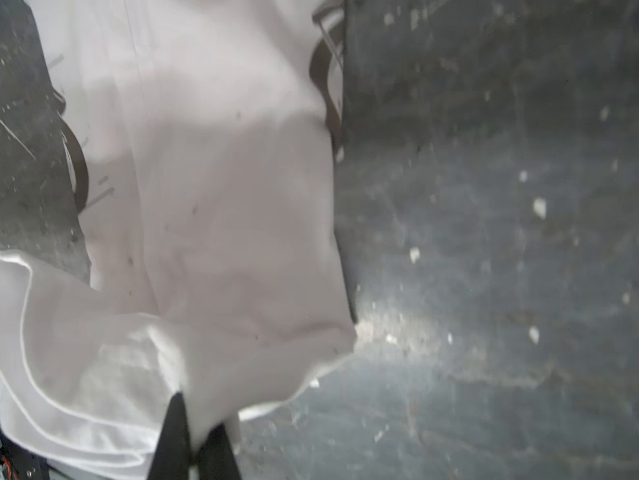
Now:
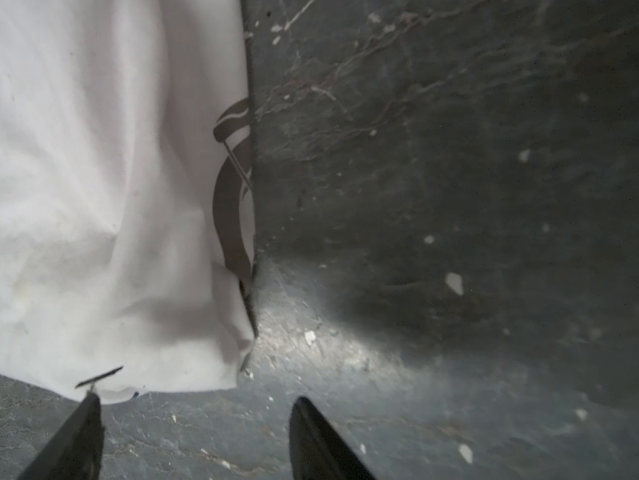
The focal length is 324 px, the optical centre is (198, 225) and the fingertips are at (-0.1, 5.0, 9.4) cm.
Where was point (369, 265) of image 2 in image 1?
[471, 197]
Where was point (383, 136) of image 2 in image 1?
[495, 99]
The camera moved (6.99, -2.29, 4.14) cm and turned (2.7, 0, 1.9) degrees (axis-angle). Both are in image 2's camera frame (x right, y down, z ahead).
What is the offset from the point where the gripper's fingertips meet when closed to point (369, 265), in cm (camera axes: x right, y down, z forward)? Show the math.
In image 1: (471, 197)
Lens distortion: small
Without the rotation = (471, 197) rotated by (-2.7, 0, -1.9) degrees = (469, 203)
Disparity in x = 469 - 369 = 100 px
Pixels from centre = 469 - 198 = 271 px
Depth = (focal length * move right - pixels from centre * move ahead) / disparity = (324 * 6.99 - 271 * 4.14) / 100 = (2264.76 - 1121.94) / 100 = 1142.82 / 100 = 11.4 cm
Right of the camera = (x - centre x) * depth / focal length = (369 - 198) * 11.4 / 324 = 6.0 cm
Down from the camera = (y - centre y) * depth / focal length = (265 - 225) * 11.4 / 324 = 1.4 cm
From the fingertips = (right, down, depth) - fingertips = (6.0, 1.4, 11.4) - (-0.1, 5.0, 9.4) = (6.1, -3.6, 2.0) cm
Would closing now pinch that exact spot? no
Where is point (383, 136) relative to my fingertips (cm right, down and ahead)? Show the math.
In image 1: (495, 99)
Lens distortion: small
Without the rotation = (495, 99) rotated by (-2.7, 0, -1.9) degrees = (486, 107)
Disparity in x = 486 - 383 = 103 px
Pixels from centre = 486 - 198 = 288 px
Depth = (focal length * move right - pixels from centre * move ahead) / disparity = (324 * 6.99 - 288 * 4.14) / 103 = (2264.76 - 1192.32) / 103 = 1072.44 / 103 = 10.4 cm
Right of the camera ≈ 6.0 cm
Down from the camera ≈ -2.7 cm
From the fingertips = (right, down, depth) - fingertips = (6.0, -2.7, 10.4) - (-0.1, 5.0, 9.4) = (6.1, -7.7, 1.0) cm
Would closing now pinch that exact spot? no
